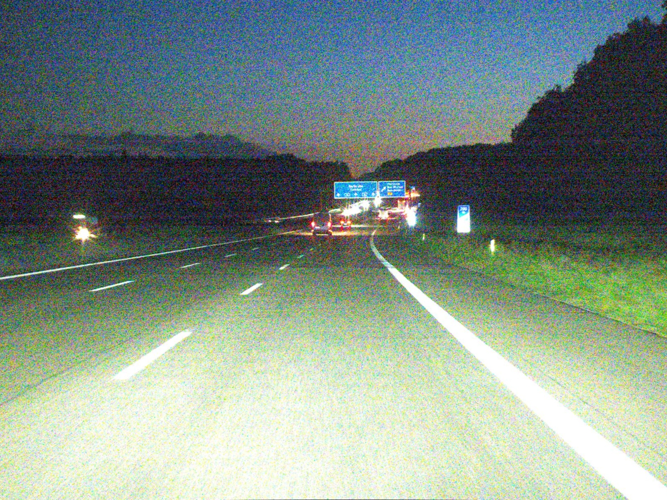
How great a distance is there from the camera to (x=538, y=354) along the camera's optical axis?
17.8m

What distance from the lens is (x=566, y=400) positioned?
519 inches

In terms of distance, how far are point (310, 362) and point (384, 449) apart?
6556 mm

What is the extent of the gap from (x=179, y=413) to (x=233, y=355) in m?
5.43

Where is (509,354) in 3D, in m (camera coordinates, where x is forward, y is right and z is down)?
(17.78, 2.20, 1.29)

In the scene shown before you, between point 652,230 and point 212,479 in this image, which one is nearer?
point 212,479

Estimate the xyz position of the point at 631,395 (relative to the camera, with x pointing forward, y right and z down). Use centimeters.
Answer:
(1356, 283, 137)

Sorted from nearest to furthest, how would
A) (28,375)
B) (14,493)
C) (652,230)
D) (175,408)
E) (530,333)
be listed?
(14,493) → (175,408) → (28,375) → (530,333) → (652,230)

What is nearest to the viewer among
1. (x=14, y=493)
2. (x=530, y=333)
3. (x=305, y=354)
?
(x=14, y=493)

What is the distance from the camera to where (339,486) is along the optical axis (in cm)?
856

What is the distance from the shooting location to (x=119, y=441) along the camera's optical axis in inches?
402

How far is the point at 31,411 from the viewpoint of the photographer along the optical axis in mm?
11843

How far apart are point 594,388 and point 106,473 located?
6.53 m

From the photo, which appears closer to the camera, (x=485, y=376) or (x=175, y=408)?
(x=175, y=408)

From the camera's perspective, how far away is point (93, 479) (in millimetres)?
8714

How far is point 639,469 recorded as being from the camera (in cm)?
928

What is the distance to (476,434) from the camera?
10.8 metres

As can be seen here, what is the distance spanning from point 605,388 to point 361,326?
895 cm

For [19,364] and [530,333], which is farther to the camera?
[530,333]

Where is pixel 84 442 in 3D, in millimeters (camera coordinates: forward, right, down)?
(10162, -1769, 1357)

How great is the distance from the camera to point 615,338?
20.3 meters

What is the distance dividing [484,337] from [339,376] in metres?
5.77

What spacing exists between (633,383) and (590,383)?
1.42 feet
